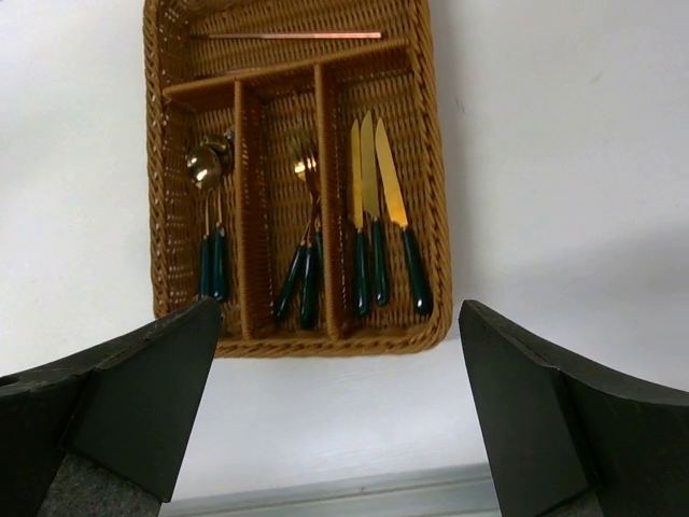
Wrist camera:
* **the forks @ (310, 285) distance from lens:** 16.7 inches
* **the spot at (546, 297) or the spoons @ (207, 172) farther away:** The spoons @ (207, 172)
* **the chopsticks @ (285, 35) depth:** 17.7 inches
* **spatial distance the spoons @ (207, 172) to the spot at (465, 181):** 10.6 inches
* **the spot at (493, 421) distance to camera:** 4.5 inches
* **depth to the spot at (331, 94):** 16.2 inches
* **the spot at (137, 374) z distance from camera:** 3.7 inches
